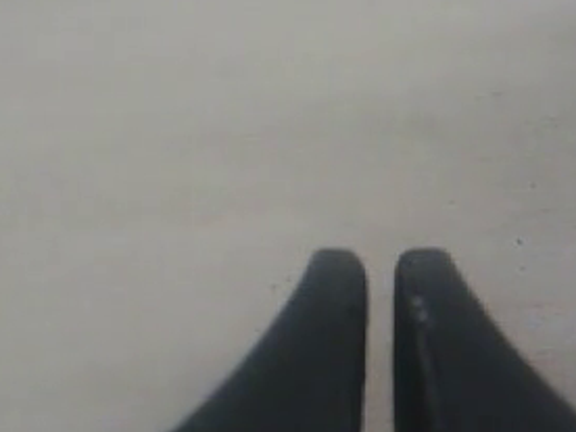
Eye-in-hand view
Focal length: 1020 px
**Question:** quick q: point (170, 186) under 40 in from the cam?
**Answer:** yes

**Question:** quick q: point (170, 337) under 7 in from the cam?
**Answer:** no

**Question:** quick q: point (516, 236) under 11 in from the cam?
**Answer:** no

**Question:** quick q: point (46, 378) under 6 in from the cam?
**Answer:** no

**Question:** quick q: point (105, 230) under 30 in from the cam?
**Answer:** yes

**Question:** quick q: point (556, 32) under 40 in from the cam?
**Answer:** yes

